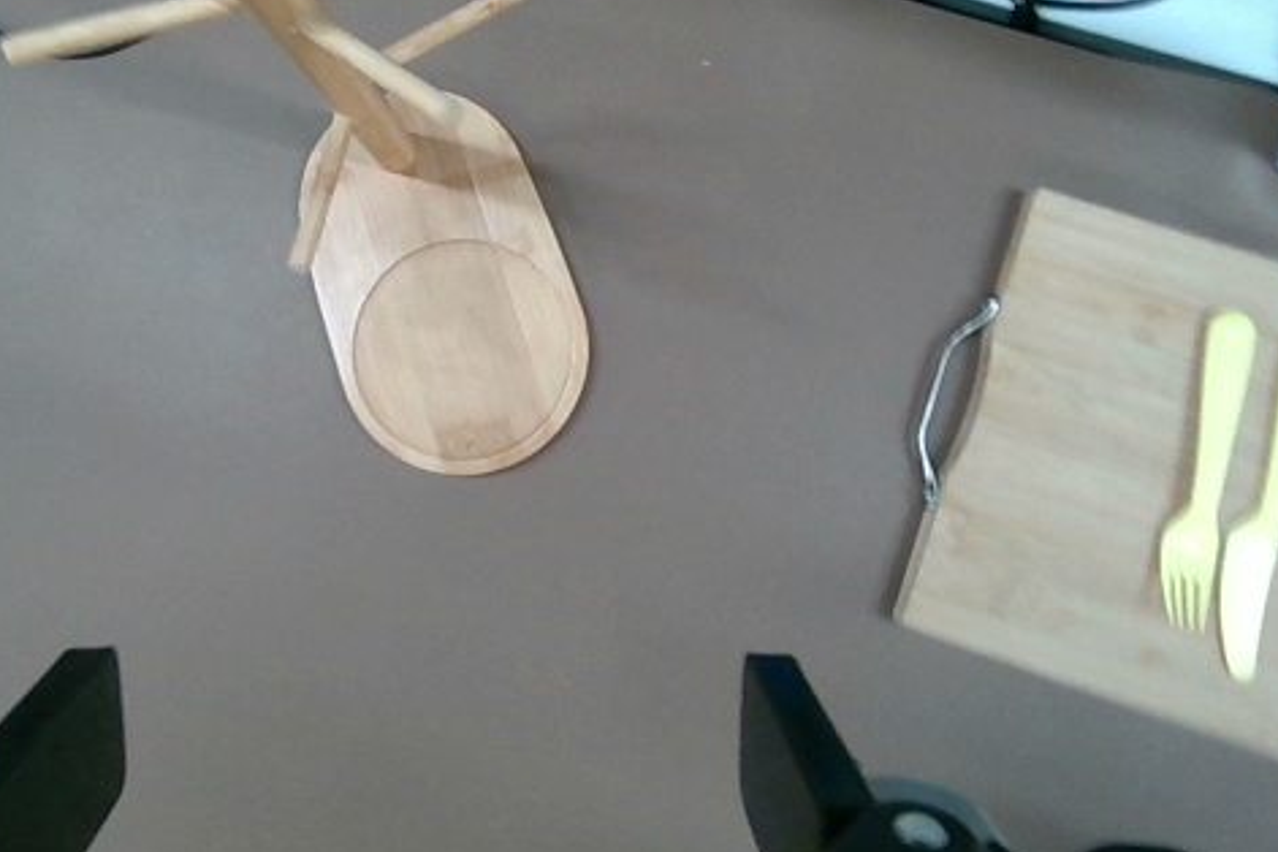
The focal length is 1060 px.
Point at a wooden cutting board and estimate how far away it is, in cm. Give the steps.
Location: (1035, 563)
Endpoints: (1123, 700), (1264, 258)
Size in pixels = √((1264 − 1123)² + (700 − 258)²) = 464 px
Actual size ≈ 23.5 cm
Depth = focal length × actual size ÷ size in pixels = 1060 × 23.5 ÷ 464 = 53.7 cm
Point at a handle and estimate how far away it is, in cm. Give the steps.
Location: (1227, 351)
Endpoints: (1215, 508), (1231, 311)
Size in pixels = √((1231 − 1215)² + (508 − 311)²) = 198 px
Actual size ≈ 9.9 cm
Depth = focal length × actual size ÷ size in pixels = 1060 × 9.9 ÷ 198 = 53.0 cm
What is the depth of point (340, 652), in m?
0.571
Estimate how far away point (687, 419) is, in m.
0.568
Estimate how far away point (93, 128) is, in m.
0.616
